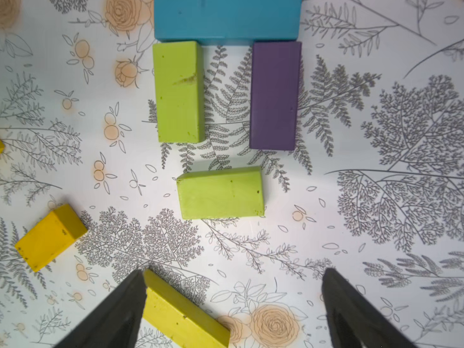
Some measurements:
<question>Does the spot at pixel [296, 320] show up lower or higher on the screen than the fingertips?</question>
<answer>lower</answer>
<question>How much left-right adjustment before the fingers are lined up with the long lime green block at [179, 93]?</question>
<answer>3.4 cm to the left</answer>
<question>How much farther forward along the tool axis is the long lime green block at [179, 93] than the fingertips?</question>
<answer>7.9 cm</answer>
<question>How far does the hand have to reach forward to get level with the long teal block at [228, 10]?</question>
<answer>8.7 cm</answer>
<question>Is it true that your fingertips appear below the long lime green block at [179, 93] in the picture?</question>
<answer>yes</answer>
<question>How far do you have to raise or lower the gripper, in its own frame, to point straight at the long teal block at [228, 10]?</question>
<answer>10.4 cm up</answer>
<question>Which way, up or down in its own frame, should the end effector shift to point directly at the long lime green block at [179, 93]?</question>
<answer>up</answer>
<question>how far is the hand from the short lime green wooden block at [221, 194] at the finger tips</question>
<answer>5.9 cm</answer>
